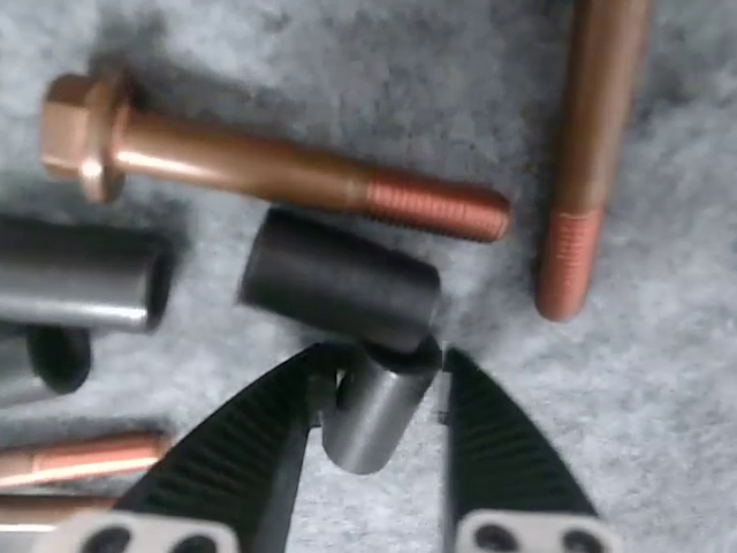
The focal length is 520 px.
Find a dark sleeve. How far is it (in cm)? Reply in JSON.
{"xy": [371, 413], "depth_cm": 10.7}
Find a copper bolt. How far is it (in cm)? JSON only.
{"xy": [266, 161], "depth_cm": 8.1}
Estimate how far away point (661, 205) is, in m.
0.100
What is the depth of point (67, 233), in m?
0.088
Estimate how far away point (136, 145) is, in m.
0.076
